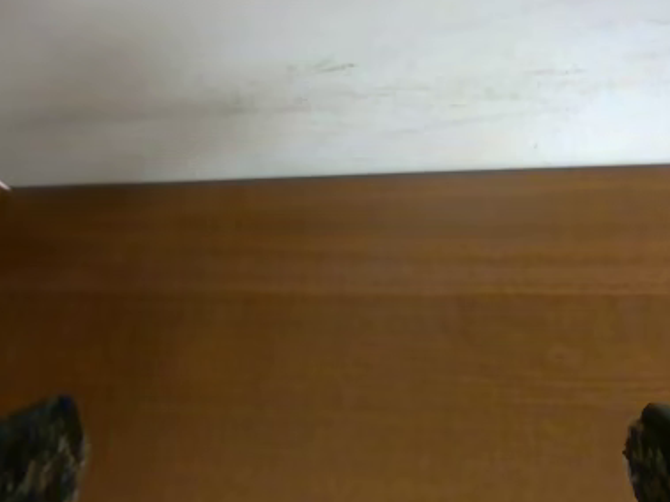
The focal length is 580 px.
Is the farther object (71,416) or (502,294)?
(502,294)

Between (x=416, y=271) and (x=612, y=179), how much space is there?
0.232 meters

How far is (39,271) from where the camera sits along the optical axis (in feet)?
2.418

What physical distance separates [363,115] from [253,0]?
16.4cm

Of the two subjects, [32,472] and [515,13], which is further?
[515,13]

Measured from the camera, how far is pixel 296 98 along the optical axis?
1.881ft

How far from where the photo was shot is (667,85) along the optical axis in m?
0.487

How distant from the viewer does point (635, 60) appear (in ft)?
1.533

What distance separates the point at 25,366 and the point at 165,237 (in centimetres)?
21.0

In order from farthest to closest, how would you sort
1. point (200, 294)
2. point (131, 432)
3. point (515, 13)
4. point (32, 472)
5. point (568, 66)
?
point (200, 294), point (131, 432), point (568, 66), point (515, 13), point (32, 472)

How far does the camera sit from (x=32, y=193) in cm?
80.5

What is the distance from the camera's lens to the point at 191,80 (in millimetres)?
569

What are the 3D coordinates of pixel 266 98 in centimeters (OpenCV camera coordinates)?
(-6.9, -15.5, 57.9)

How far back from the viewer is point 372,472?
52.4 centimetres

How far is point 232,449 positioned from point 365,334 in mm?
168

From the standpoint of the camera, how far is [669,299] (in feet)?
1.713

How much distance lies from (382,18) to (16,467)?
0.454 metres

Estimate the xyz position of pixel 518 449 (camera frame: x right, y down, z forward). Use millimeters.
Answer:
(161, 174, 500)

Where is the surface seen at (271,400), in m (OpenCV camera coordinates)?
(-0.062, 0.147, 0.581)

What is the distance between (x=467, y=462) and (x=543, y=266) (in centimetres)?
20.4

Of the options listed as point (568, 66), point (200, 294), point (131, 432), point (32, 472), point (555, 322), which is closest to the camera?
point (32, 472)

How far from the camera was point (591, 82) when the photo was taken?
498 millimetres

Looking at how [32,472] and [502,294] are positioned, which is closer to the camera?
[32,472]
